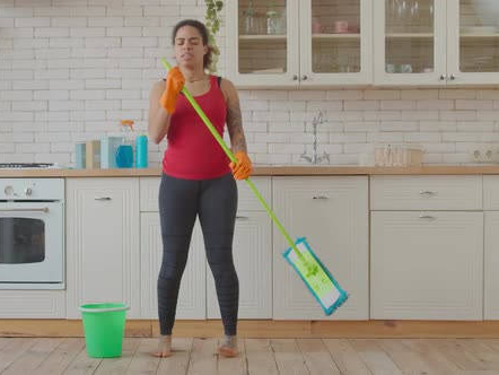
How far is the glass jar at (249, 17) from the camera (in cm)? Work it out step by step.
Edge pixels: (248, 0), (250, 34)
Real size ≈ 18.2 cm
Size in pixels = √((250 - 248)² + (34 - 0)²) = 34 px
Focal length ≈ 910 px
Depth = focal length × real size / size in pixels = 910 × 18.2 / 34 = 487.1 cm
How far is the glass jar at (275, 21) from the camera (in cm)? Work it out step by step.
Edge pixels: (273, 10), (273, 35)
Real size ≈ 12.9 cm
Size in pixels = 35 - 10 = 25 px
Depth = focal length × real size / size in pixels = 910 × 12.9 / 25 = 469.6 cm
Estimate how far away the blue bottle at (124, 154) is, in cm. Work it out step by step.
Edge pixels: (124, 144), (124, 168)
Real size ≈ 12.7 cm
Size in pixels = 168 - 144 = 24 px
Depth = focal length × real size / size in pixels = 910 × 12.7 / 24 = 481.5 cm
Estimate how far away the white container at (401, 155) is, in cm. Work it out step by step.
Edge pixels: (373, 155), (423, 155)
Real size ≈ 25.6 cm
Size in pixels = 423 - 373 = 50 px
Depth = focal length × real size / size in pixels = 910 × 25.6 / 50 = 465.9 cm
